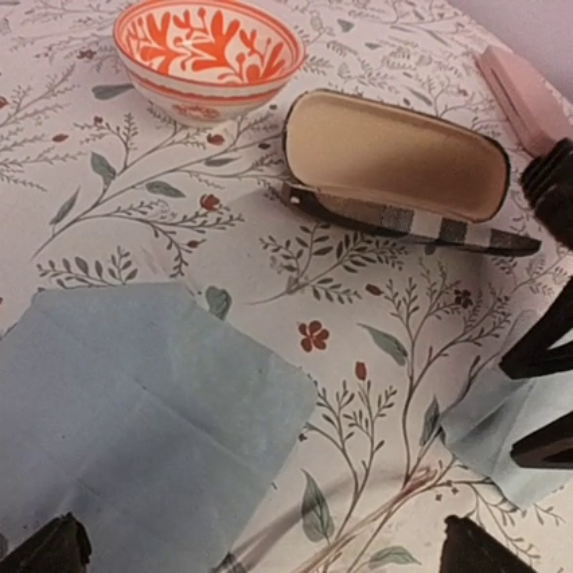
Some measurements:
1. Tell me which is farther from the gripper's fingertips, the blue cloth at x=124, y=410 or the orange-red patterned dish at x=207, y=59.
the orange-red patterned dish
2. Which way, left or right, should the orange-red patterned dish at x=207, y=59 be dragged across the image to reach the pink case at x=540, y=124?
right
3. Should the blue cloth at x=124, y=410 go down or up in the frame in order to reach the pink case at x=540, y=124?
up
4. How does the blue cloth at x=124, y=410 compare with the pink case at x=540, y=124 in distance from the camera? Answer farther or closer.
closer
